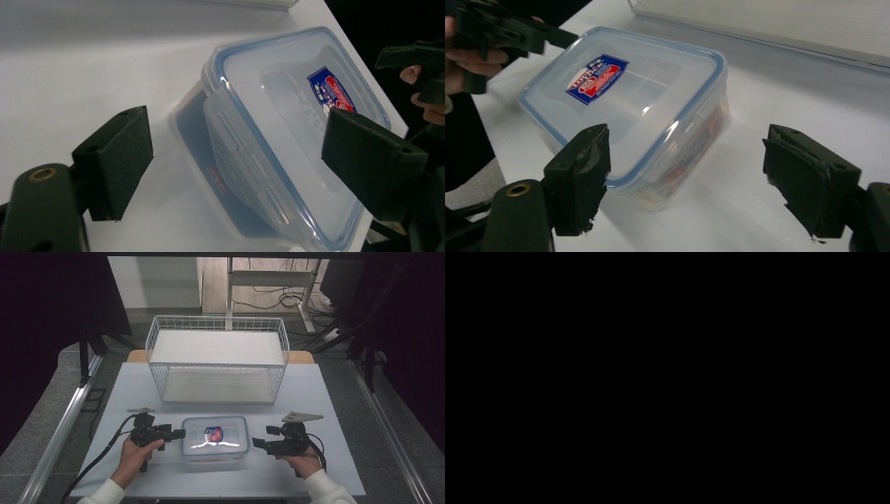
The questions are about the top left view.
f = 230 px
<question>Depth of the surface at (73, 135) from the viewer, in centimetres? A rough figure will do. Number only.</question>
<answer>12</answer>
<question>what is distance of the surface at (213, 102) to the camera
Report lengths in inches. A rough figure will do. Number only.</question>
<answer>4</answer>
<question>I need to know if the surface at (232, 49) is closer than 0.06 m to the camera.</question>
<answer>No.</answer>
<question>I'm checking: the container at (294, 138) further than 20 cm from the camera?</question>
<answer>No.</answer>
